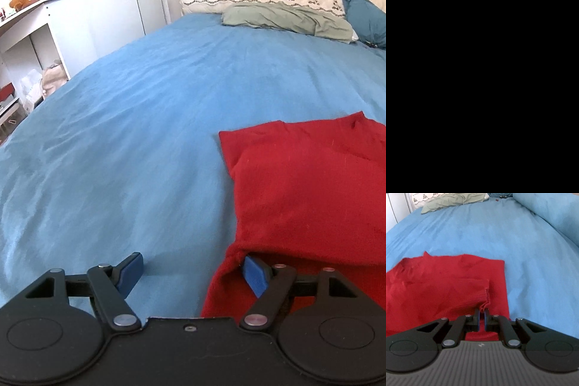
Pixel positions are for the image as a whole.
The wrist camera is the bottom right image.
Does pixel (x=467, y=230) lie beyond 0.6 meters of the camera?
no
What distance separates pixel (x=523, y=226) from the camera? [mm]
348 millimeters
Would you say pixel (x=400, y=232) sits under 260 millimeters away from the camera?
no
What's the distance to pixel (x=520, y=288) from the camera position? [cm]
20.3 centimeters
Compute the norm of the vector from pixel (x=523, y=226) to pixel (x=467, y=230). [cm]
21.5 centimeters
